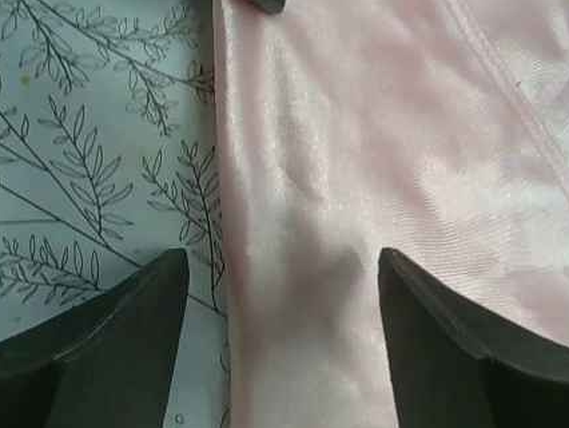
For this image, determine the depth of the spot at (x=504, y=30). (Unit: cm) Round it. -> approx. 18 cm
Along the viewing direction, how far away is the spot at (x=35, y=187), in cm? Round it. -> approx. 14 cm
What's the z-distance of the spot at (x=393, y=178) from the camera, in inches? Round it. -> approx. 7 in
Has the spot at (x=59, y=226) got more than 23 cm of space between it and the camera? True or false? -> false
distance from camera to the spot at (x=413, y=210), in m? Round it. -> approx. 0.18 m
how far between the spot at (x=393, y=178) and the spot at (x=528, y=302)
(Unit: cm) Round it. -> approx. 9 cm
